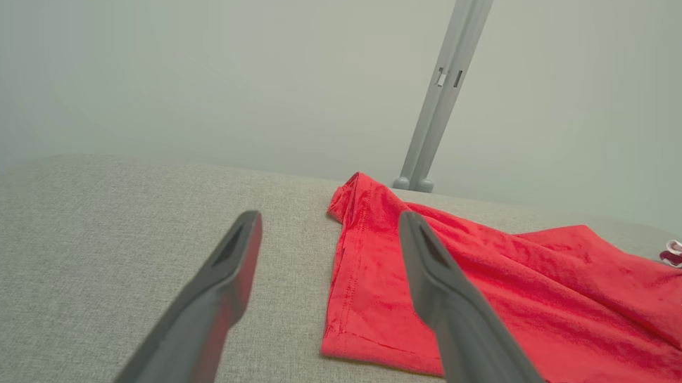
Query: From this vantage point, how far off is the garment located at <537, 292> in cm? Return JSON.
Result: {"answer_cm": 32.2}
Query: Would the spot at <288, 67> be more than 40 cm from the camera in this shot? Return JSON.
Result: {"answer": true}
Query: Quick one: depth of the spot at <180, 56> in cm? Return JSON.
Result: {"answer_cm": 57.3}
Query: Say how far the garment located at <537, 292> is from the spot at <156, 302>. Answer in cm. Return JSON.
Result: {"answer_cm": 32.8}
